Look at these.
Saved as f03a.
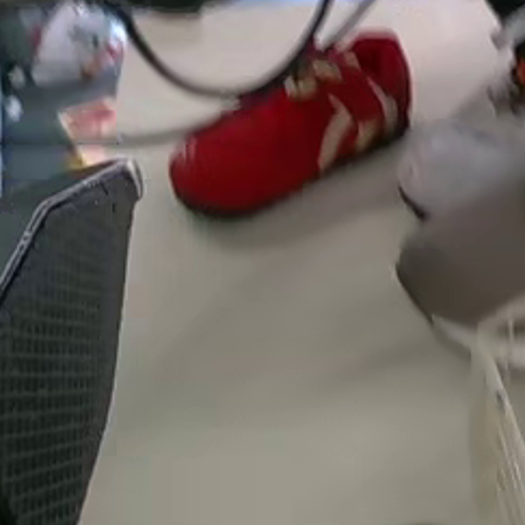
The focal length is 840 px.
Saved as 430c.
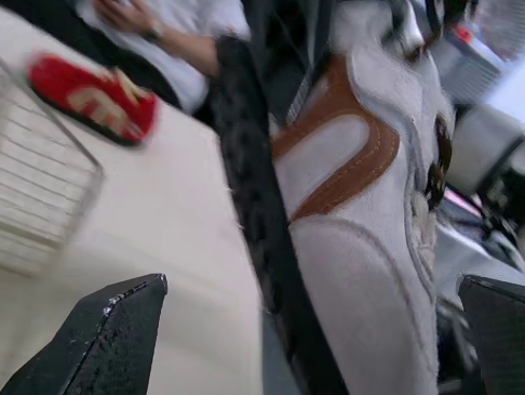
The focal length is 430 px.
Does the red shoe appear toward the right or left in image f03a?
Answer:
Right.
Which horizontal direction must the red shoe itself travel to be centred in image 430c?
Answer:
Right.
